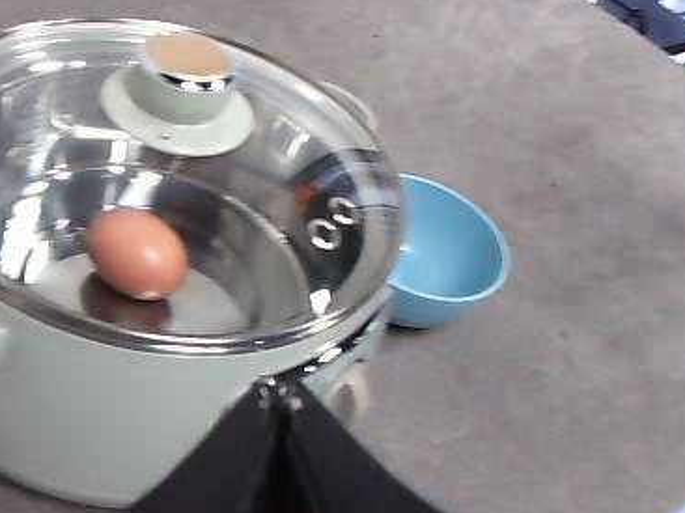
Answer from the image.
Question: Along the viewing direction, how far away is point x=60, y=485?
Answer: 37.3 cm.

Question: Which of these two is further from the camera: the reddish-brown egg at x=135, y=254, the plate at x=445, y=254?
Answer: Farther: the plate

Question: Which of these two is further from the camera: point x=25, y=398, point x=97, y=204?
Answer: Point x=97, y=204 is more distant.

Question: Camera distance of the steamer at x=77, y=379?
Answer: Depth: 32.5 cm.

